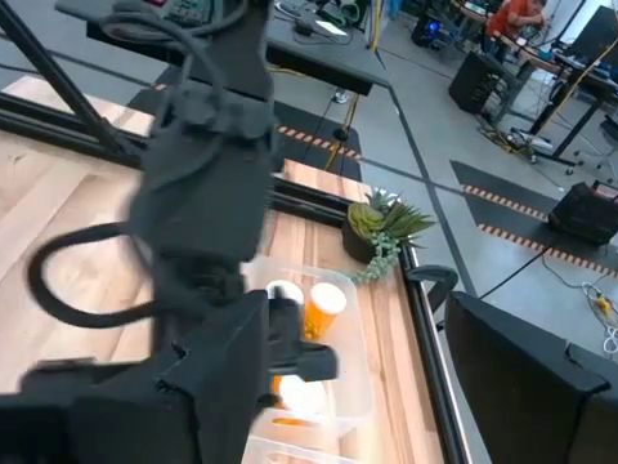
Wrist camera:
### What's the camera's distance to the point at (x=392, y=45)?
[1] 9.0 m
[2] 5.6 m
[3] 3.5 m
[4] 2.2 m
2

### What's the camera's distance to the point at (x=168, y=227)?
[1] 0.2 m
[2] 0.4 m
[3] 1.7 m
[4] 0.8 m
1

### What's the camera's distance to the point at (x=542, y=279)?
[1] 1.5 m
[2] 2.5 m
2

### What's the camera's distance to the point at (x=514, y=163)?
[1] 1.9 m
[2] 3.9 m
2

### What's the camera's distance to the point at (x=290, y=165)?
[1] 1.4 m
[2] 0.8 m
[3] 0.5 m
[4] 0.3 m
2

